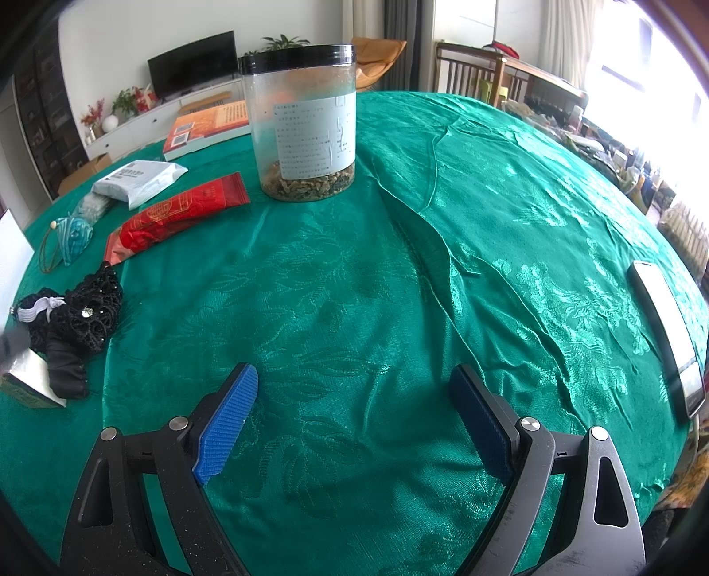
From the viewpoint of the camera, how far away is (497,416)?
72 mm

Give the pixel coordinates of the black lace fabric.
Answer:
(84, 310)

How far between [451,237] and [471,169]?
12.5 cm

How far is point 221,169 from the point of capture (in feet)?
0.817

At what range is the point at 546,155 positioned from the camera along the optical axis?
0.973ft

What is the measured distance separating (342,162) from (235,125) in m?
0.227

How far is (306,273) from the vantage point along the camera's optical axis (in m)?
0.155

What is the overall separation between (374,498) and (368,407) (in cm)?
3.9

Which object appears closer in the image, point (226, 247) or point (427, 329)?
point (427, 329)

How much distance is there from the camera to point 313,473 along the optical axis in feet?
0.299

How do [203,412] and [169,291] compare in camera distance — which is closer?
[203,412]

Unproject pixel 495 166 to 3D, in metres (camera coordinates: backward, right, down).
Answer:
(-0.249, 0.160, -0.140)

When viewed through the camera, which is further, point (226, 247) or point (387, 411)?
point (226, 247)

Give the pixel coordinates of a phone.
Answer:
(669, 337)

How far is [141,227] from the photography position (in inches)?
6.25

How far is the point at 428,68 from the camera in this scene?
167.1cm

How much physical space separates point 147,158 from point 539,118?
999 mm

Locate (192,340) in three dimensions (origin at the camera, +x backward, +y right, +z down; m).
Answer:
(-0.128, -0.085, 0.025)

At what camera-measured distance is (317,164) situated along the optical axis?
0.178 m

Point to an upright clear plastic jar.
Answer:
[306,124]
